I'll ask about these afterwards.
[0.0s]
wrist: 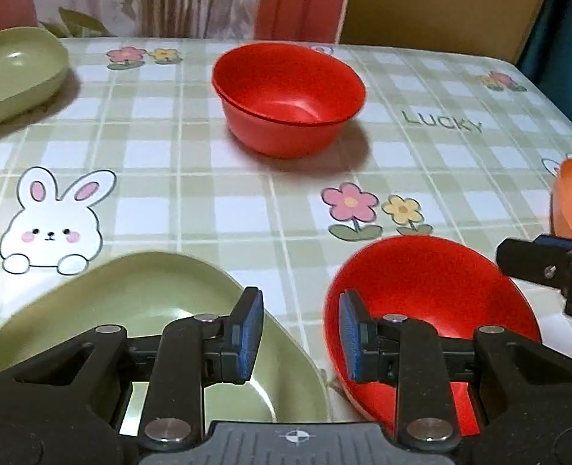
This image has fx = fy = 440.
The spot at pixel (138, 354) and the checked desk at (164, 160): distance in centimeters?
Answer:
23.8 cm
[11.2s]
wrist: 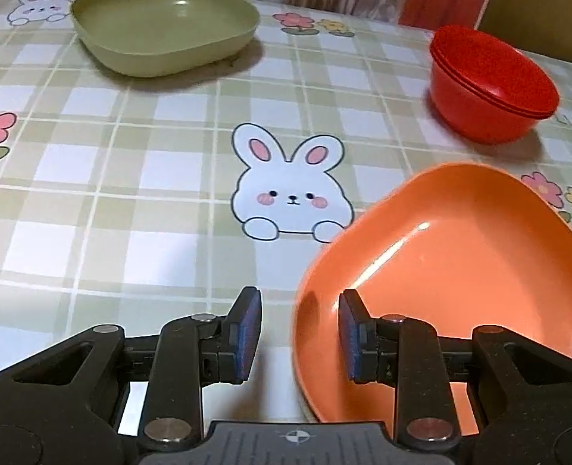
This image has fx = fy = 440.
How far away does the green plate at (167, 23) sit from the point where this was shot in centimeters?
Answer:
33.8 cm
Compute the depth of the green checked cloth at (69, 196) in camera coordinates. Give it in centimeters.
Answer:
21.1 cm
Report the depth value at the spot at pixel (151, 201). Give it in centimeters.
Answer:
22.1 cm
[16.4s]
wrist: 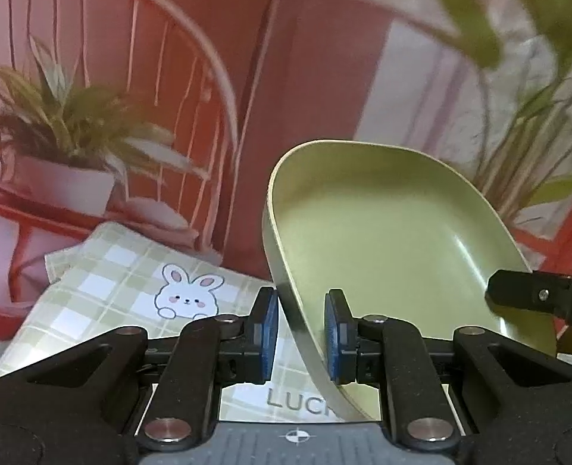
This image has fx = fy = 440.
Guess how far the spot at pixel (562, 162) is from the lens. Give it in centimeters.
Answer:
39.6 cm
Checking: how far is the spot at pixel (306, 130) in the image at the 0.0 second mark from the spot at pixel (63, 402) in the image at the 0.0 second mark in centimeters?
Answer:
24.6 cm
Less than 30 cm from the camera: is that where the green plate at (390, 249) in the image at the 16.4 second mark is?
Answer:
Yes
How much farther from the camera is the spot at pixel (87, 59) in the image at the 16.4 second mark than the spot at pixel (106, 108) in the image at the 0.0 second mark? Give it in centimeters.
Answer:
5.1 cm
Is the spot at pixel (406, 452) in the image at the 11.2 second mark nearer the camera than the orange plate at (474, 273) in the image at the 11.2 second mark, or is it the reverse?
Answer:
The spot at pixel (406, 452) in the image at the 11.2 second mark
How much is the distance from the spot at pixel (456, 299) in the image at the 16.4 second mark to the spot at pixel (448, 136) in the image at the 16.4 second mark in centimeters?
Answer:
24.1 cm
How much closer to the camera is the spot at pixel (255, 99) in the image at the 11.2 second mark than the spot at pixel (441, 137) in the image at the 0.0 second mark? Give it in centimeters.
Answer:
9.5 cm
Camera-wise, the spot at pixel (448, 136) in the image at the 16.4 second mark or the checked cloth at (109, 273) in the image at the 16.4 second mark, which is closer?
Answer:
The spot at pixel (448, 136) in the image at the 16.4 second mark
